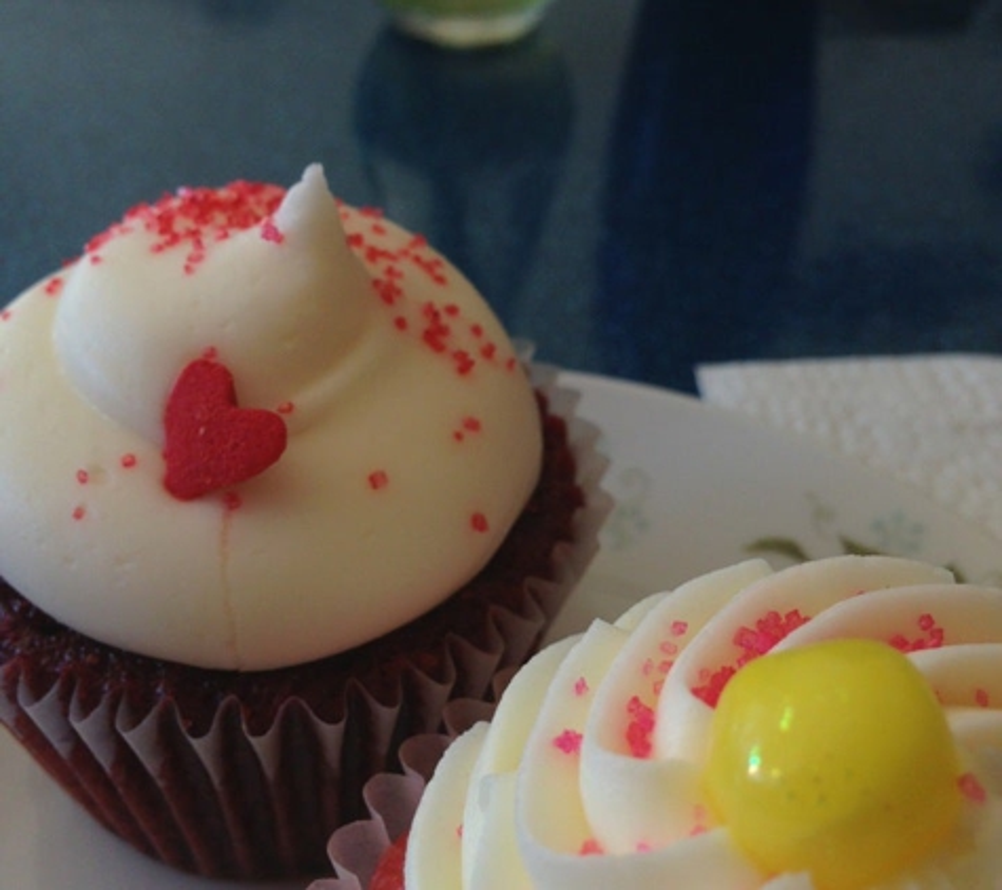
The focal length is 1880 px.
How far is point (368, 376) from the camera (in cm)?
20.0
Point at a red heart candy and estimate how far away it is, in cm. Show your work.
Location: (216, 433)
Endpoints: (199, 359), (226, 486)
Apparent size = √((226 − 199)² + (486 − 359)²) = 130 px
True size ≈ 1.3 cm
Distance = focal length × true size ÷ apparent size = 1880 × 1.3 ÷ 130 = 18.8 cm
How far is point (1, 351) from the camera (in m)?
0.20
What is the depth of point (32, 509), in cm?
19.2
